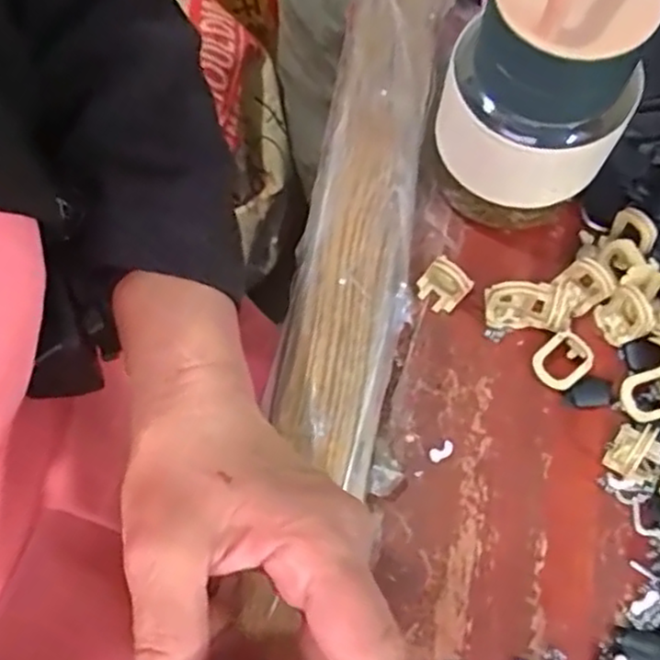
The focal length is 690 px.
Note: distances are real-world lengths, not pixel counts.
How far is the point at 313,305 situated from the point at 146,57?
4.74 inches

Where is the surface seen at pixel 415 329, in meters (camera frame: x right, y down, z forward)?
(0.040, 0.002, 0.330)

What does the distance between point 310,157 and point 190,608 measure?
2.469ft

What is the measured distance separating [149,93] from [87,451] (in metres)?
0.145

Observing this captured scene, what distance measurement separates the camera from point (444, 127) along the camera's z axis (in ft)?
1.038

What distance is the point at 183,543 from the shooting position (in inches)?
7.07

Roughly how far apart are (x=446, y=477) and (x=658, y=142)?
18.6 cm

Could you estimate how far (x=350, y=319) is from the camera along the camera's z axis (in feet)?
1.034

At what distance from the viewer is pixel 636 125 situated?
0.343m

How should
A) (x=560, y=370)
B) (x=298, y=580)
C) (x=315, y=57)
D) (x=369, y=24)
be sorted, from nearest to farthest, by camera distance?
(x=298, y=580) < (x=560, y=370) < (x=369, y=24) < (x=315, y=57)

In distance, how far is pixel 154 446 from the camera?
20.2 cm

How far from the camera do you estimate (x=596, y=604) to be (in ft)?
0.925

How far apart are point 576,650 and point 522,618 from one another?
2.5 cm

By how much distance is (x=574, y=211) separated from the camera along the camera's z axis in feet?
1.155

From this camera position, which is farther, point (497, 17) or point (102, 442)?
point (102, 442)

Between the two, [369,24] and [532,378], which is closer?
[532,378]

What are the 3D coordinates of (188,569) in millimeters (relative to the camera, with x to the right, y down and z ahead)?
(-38, 64, 178)

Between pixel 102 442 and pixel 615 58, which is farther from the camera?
pixel 102 442

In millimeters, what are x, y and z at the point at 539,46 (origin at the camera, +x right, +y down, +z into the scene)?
(72, -96, 253)

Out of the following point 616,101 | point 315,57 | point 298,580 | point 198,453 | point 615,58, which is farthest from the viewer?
point 315,57

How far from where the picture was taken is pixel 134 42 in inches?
9.99

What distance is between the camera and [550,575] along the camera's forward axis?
0.286 metres

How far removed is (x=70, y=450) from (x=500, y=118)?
0.220 metres
